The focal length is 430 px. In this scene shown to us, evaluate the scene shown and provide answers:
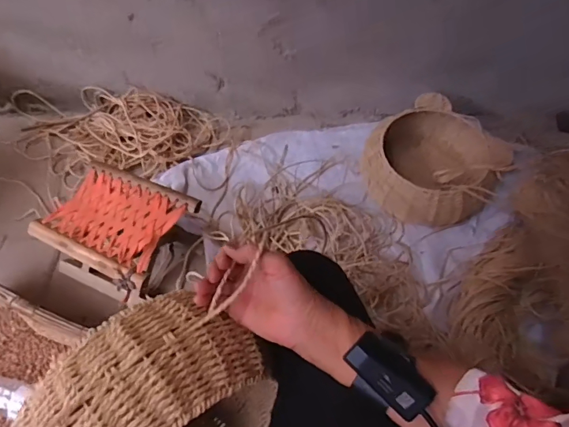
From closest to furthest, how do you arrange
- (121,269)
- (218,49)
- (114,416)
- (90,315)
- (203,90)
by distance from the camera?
1. (114,416)
2. (121,269)
3. (90,315)
4. (218,49)
5. (203,90)

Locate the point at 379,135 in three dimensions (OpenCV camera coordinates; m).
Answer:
(0.240, -0.199, 1.134)

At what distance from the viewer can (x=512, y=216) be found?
1128 millimetres

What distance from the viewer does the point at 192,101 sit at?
1298 millimetres

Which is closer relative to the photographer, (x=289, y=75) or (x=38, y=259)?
(x=38, y=259)

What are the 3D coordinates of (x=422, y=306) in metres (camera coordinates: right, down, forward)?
(0.313, 0.213, 1.018)

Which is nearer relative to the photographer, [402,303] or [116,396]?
[116,396]

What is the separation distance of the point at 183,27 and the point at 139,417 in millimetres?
982

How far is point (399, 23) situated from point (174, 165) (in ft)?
2.311

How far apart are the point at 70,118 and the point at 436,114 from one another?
1.097m

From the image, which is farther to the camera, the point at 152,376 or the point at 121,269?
the point at 121,269

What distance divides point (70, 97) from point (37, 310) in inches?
27.53

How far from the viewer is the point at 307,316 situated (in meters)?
0.415

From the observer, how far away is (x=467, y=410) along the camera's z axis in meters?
0.357

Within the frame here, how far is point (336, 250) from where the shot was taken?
1.063 m

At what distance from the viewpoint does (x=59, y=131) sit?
1263mm

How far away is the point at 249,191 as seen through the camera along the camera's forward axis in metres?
1.171

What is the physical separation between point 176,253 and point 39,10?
2.261 feet

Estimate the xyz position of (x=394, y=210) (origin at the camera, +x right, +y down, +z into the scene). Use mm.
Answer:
(275, -8, 1121)

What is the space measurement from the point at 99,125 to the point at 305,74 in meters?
0.625

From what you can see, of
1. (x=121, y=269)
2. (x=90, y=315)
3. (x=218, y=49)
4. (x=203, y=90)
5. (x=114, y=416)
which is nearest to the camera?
(x=114, y=416)

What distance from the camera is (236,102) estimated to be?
1.284 meters

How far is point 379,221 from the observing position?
1.168 m
